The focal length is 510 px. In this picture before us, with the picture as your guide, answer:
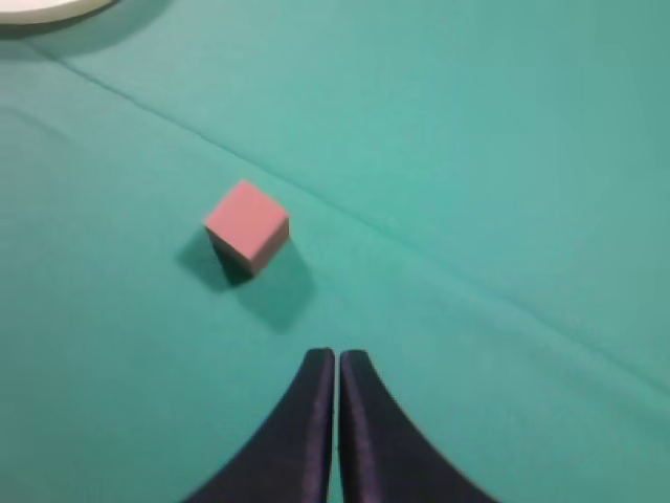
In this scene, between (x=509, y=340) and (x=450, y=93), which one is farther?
(x=450, y=93)

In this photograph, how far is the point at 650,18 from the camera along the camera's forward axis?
0.352 metres

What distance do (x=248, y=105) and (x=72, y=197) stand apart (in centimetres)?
11.2

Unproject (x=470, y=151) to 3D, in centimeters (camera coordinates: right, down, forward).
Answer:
(7.9, -4.8, 30.7)

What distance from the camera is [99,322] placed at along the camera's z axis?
0.258 m

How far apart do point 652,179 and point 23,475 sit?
36.1cm

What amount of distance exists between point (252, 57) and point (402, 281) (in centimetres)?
17.2

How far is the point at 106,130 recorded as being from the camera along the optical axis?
0.986 feet

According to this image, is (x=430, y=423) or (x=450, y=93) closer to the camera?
(x=430, y=423)

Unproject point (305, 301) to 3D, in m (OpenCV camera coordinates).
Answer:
(-0.017, 0.036, 0.268)

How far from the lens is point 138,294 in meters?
0.264

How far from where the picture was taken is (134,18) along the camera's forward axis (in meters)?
0.334

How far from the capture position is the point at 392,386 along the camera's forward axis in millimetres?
254

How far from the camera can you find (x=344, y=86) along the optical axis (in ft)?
1.056

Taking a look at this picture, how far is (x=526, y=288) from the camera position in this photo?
0.276 meters

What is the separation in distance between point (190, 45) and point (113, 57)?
0.047 m
